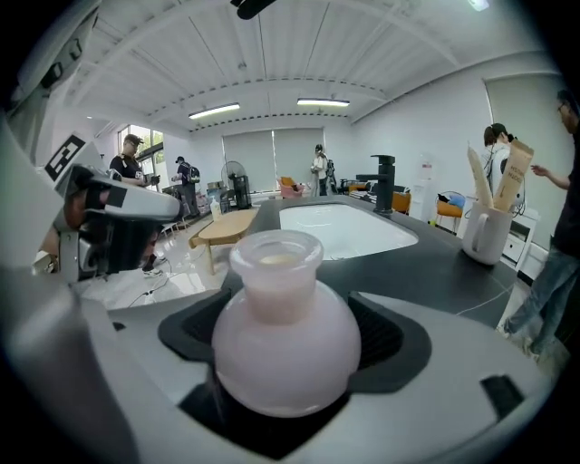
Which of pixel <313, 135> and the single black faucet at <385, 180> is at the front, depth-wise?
the single black faucet at <385, 180>
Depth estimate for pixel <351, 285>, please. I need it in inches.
approximately 5.4 in
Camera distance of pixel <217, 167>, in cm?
approximately 415.4 cm
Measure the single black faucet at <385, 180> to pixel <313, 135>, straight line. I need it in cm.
approximately 474.8 cm
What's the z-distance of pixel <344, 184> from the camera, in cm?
approximately 423.8 cm
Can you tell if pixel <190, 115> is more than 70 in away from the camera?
yes
